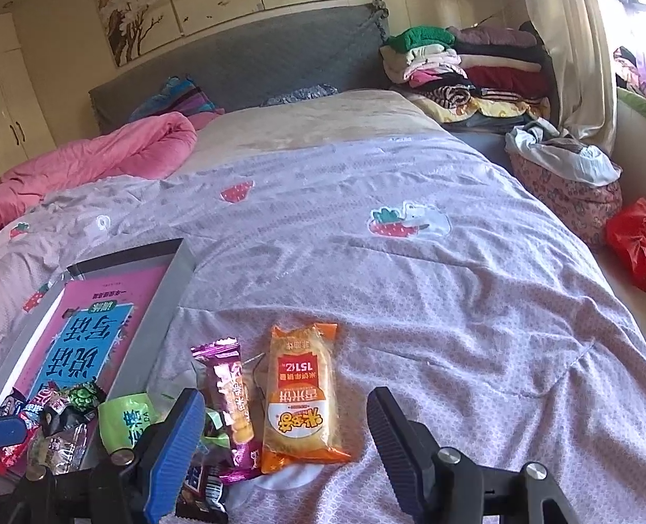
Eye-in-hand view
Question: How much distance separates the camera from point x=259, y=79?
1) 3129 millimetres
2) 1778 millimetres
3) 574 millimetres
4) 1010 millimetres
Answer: 2) 1778 millimetres

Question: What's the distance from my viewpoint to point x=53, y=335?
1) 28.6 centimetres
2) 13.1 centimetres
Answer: 1) 28.6 centimetres

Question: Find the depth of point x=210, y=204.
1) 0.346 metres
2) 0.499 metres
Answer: 2) 0.499 metres

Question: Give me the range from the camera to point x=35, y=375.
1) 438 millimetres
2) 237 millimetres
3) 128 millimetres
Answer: 2) 237 millimetres

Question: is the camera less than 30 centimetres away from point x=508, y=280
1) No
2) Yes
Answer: 2) Yes

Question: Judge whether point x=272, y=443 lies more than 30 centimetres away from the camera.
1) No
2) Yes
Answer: 1) No

